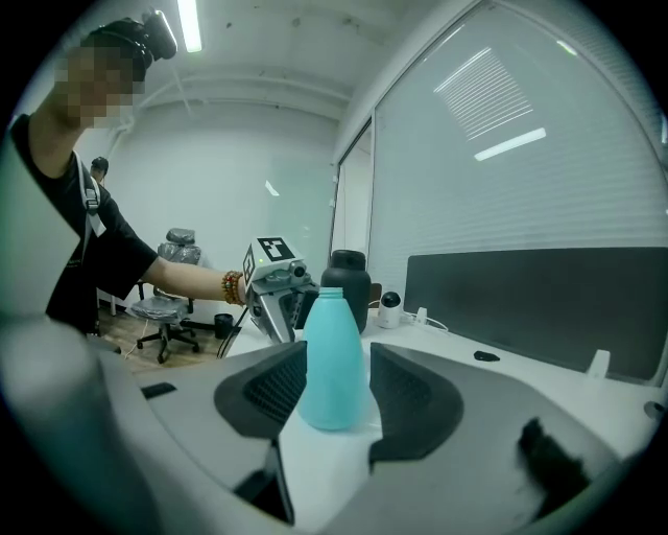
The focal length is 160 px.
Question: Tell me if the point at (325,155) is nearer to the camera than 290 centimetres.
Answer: Yep.

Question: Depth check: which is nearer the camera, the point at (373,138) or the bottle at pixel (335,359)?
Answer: The bottle at pixel (335,359).

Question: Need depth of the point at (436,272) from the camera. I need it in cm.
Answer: 49.4 centimetres.

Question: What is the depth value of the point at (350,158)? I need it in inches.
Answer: 69.5 inches.

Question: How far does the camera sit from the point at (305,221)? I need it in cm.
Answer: 188.4 centimetres.

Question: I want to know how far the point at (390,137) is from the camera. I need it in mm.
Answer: 852 millimetres.

